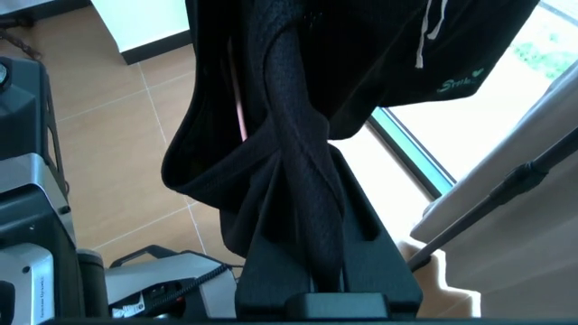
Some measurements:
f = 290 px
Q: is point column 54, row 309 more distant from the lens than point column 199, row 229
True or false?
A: false
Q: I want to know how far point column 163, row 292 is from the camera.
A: around 0.88 metres
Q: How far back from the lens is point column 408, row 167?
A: around 1.32 metres
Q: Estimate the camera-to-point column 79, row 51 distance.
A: around 1.87 metres
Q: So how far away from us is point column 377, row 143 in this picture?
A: around 1.43 metres
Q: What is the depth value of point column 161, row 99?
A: around 1.63 metres
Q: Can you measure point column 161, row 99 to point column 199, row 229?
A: around 0.83 metres
